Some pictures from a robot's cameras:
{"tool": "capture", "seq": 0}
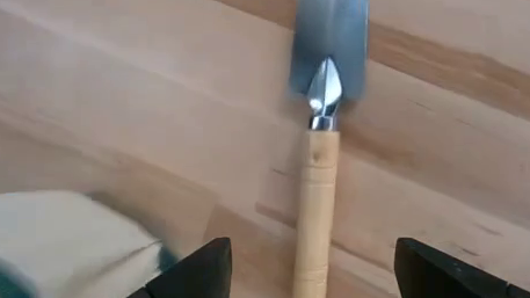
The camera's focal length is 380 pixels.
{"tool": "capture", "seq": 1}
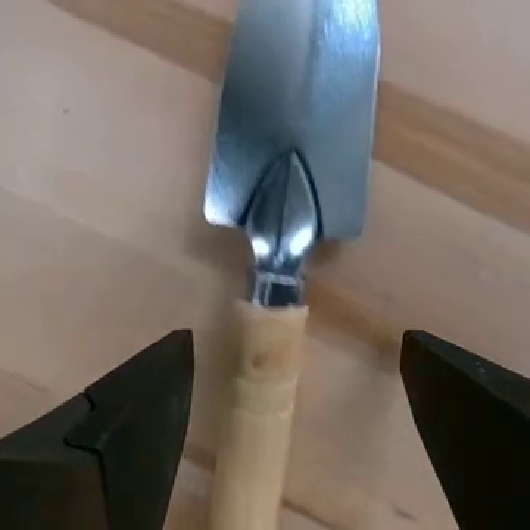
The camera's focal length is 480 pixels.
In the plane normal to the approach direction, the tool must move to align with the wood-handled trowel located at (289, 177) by 5 mm to the left and 37 mm up.
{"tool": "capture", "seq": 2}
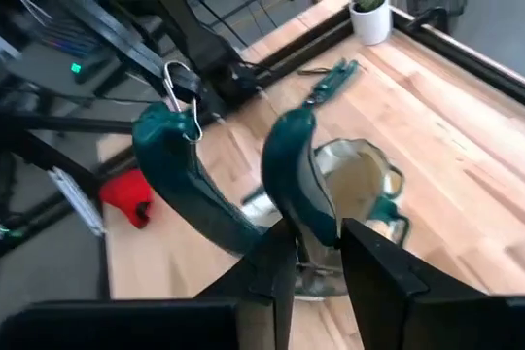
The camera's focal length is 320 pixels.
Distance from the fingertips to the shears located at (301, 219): 18 mm.
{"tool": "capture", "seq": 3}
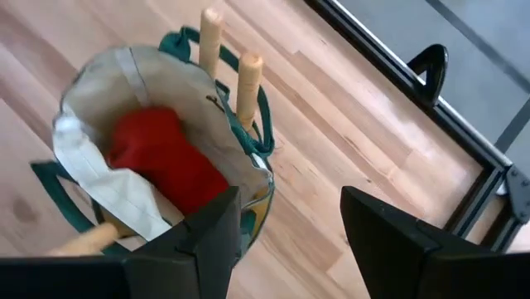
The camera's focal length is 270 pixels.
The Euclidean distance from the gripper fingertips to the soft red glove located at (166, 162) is 200 mm.
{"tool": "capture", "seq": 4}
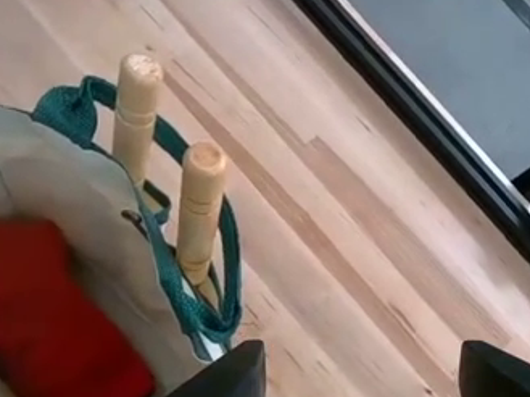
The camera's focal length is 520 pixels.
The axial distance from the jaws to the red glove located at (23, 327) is 139 mm.
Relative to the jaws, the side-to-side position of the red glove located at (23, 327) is 162 mm to the left.
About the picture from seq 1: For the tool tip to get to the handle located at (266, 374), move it 10 mm to the left, 5 mm down and 5 mm back.
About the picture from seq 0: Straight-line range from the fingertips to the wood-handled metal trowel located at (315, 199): 70 mm.
